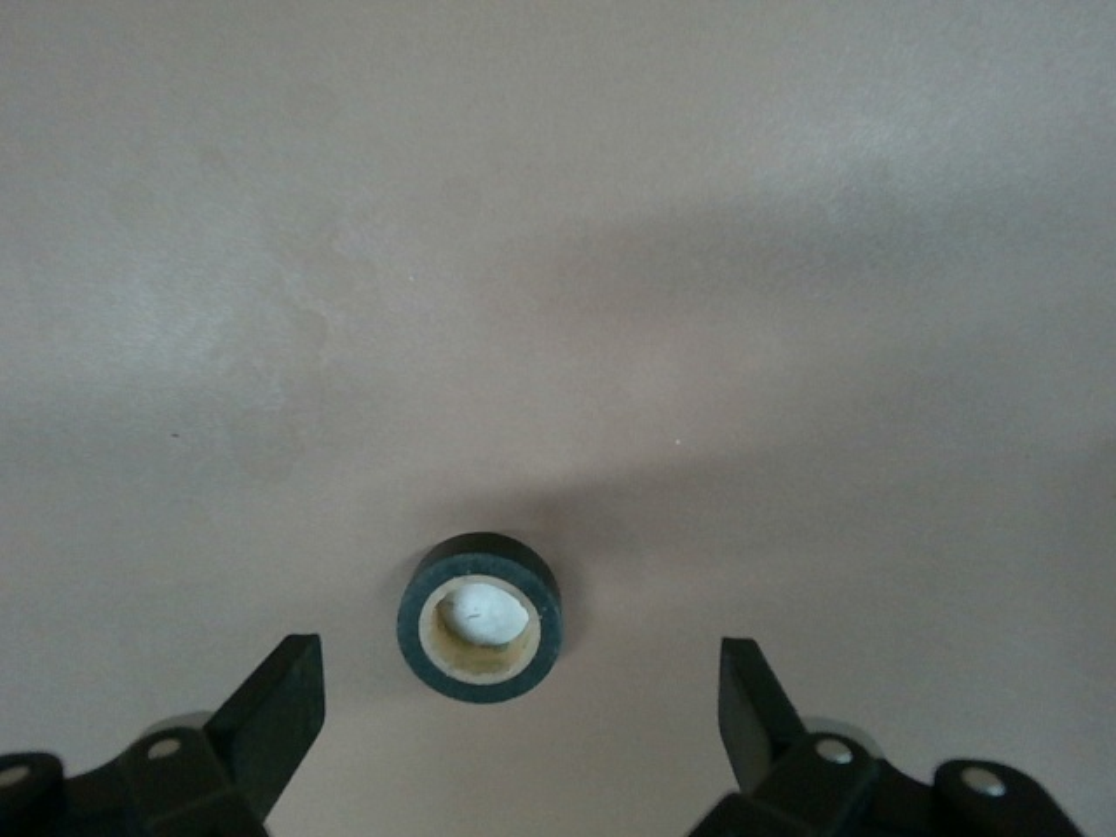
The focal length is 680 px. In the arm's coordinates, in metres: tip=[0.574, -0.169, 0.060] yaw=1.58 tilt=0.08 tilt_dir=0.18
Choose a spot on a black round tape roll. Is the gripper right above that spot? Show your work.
Black round tape roll: at (478, 628)
Going straight down, the gripper lands at: (528, 598)
Error right in the image ~ -0.018 m
Error up in the image ~ -0.019 m
Image right, in the arm's axes = (cos(yaw), sin(yaw)) = (cos(1.58), sin(1.58)) = (-0.009, 1.000)
Image up, in the arm's axes = (-sin(yaw), cos(yaw)) = (-1.000, -0.009)
Move = error right * image right + error up * image up = -0.018 * (-0.009, 1.000) + (-0.019) * (-1.000, -0.009) = (0.019, -0.018) m
New position = tip + move = (0.574, -0.169) + (0.019, -0.018) = (0.593, -0.187) m
Distance to move = sqrt(0.019**2 + (-0.018)**2) = 0.026 m
Lined up (within 0.02 m)? 0.026 >= 0.02, so no
